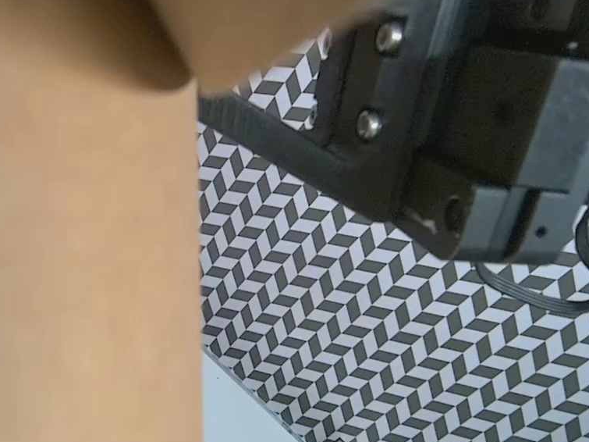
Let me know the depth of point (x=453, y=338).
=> around 69.6 cm
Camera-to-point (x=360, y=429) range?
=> around 74.4 cm
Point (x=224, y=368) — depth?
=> around 70.7 cm
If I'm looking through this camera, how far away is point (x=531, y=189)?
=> around 14.1 cm
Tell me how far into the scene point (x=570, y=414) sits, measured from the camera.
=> around 70.1 cm
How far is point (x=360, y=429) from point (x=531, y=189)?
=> around 66.0 cm
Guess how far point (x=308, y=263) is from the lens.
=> around 69.6 cm
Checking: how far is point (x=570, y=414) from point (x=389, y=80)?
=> around 66.2 cm
